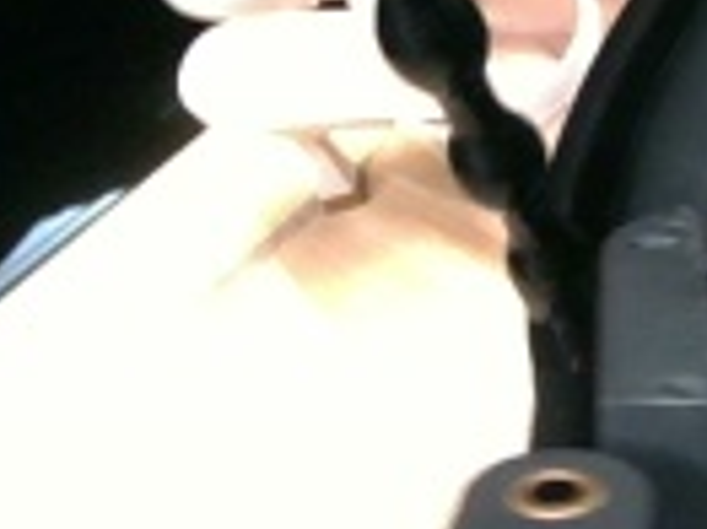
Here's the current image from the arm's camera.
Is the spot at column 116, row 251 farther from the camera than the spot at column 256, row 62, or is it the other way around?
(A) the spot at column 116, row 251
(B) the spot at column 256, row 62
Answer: A
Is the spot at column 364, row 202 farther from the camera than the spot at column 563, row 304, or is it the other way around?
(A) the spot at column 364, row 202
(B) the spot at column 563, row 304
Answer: A
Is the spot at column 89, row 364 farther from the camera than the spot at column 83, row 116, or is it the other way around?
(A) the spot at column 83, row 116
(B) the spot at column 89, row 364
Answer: A
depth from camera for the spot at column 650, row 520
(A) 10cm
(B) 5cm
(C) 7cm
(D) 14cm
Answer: C
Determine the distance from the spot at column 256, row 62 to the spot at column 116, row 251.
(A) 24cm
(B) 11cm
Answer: B
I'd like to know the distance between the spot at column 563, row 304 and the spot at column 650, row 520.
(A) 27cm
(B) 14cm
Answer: B
